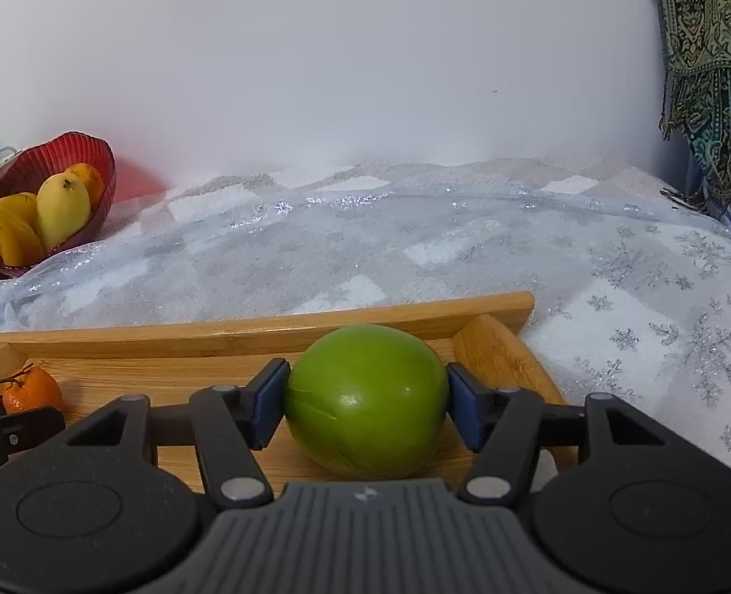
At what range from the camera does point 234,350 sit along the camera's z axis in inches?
8.65

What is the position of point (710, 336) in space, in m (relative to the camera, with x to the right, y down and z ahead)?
(0.209, 0.029, 0.192)

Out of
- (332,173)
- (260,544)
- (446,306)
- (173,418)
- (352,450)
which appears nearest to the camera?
(260,544)

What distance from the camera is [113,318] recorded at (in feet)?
0.92

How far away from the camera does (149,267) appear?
33.3 centimetres

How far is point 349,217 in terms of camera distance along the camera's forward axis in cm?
35.5

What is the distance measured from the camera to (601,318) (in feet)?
0.72

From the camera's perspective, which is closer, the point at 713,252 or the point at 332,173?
the point at 713,252

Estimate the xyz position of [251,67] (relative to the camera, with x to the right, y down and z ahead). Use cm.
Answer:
(-14.0, -27.6, 44.3)

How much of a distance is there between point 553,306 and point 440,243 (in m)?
0.10

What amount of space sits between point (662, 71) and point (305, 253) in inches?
20.23

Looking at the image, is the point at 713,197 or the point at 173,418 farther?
the point at 713,197

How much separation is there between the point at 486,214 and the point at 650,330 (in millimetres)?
170

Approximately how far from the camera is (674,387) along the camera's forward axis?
6.77 inches

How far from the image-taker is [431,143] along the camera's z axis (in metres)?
0.49

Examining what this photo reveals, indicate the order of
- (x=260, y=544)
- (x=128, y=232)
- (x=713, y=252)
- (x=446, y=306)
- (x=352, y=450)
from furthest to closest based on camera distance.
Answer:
(x=128, y=232) > (x=713, y=252) > (x=446, y=306) > (x=352, y=450) > (x=260, y=544)

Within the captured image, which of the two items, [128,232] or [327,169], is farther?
[327,169]

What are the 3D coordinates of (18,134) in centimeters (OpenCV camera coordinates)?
(-58.8, -26.0, 48.7)

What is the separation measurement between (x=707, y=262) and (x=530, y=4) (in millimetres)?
343

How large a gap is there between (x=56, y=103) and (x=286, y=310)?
549mm

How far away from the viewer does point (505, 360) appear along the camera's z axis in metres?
0.17

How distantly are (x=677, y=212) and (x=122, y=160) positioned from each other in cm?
69.6

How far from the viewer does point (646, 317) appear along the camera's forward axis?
0.701 feet
